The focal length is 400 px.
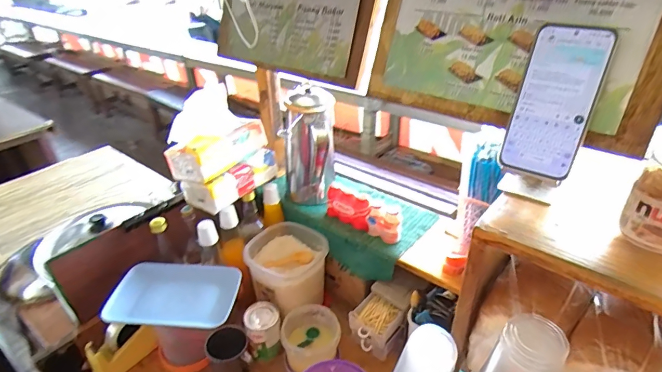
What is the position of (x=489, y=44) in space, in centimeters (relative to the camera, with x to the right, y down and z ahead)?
(20.0, -17.9, 51.0)

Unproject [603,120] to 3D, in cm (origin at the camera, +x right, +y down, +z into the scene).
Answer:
(30.1, -7.3, 44.7)

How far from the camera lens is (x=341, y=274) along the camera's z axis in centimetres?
99.0

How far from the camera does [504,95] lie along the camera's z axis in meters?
0.51

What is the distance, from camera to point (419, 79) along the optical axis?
22.45 inches

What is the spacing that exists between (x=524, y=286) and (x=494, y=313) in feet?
0.16

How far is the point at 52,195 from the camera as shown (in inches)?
70.32

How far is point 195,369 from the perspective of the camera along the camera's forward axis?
85.3cm

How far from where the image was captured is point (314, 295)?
935mm

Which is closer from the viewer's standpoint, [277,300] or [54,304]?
[277,300]

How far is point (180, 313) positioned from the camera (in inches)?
29.69

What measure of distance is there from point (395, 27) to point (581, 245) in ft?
1.43

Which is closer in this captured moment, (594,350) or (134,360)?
(594,350)

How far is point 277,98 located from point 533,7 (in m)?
0.64

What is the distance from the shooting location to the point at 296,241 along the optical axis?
3.209 ft

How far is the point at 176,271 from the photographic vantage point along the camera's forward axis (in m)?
0.85

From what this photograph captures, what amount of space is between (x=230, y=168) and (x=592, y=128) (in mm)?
650

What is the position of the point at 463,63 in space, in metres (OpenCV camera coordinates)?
(0.174, -0.161, 0.531)

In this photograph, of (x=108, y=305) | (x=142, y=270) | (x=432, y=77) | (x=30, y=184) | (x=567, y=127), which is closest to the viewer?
(x=567, y=127)

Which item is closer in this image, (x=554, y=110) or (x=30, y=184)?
(x=554, y=110)

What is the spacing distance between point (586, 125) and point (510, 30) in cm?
14.9

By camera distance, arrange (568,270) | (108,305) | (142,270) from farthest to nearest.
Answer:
(142,270)
(108,305)
(568,270)

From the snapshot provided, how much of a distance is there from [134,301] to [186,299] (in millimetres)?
96
